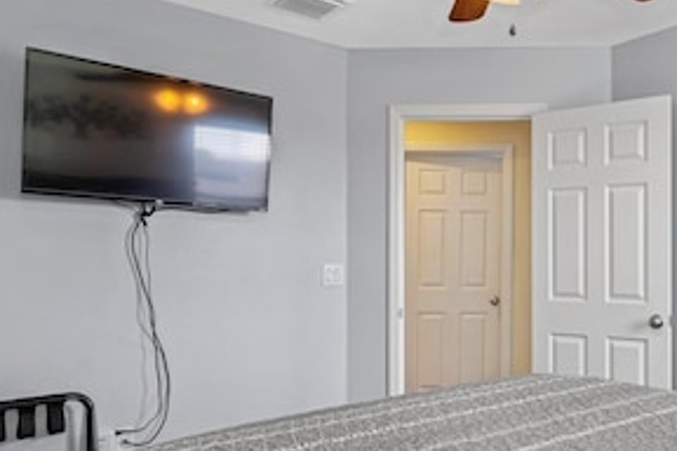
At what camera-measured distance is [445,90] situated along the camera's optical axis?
3.58m

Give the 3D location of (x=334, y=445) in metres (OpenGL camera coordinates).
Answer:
(0.00, -0.45, -1.34)

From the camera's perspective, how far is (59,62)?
2848mm

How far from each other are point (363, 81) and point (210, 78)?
813 millimetres

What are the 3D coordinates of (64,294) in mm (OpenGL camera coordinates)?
(-1072, -297, -2995)

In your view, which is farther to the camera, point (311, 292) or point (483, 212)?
point (483, 212)

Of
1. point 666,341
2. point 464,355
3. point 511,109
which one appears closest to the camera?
point 666,341

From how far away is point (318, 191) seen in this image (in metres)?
3.63

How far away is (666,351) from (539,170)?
1.17 meters

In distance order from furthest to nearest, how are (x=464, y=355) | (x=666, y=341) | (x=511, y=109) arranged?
(x=464, y=355), (x=511, y=109), (x=666, y=341)

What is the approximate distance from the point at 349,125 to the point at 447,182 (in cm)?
146

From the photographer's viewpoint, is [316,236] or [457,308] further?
[457,308]

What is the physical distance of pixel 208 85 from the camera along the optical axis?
3175 mm

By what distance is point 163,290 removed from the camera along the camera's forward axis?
3189 millimetres

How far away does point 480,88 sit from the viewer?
139 inches

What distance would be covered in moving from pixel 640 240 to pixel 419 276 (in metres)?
2.25

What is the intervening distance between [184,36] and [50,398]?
5.53 ft

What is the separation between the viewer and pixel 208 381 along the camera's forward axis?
3263 millimetres

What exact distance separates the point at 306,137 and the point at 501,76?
1.11m

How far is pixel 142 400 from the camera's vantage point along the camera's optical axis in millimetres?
3113

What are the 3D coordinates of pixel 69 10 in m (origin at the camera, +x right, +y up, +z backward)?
(-1.06, 0.88, -3.08)

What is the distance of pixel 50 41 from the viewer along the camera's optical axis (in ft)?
9.96
